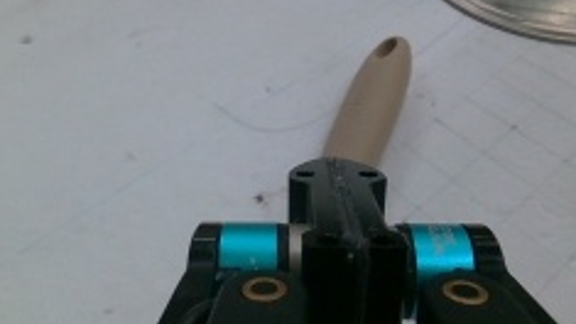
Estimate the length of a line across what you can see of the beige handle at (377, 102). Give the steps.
True size ≈ 2.0 cm
Endpoints: (349, 91), (397, 110)
Apparent size = √((397 − 349)² + (110 − 91)²) = 52 px
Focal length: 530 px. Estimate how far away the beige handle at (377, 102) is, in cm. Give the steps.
Depth = focal length × true size ÷ apparent size = 530 × 2.0 ÷ 52 = 20.4 cm
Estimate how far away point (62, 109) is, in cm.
23.3
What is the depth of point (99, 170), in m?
0.21
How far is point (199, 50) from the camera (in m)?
0.25
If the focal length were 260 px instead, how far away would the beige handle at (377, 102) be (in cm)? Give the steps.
Depth = focal length × true size ÷ apparent size = 260 × 2.0 ÷ 52 = 10.0 cm
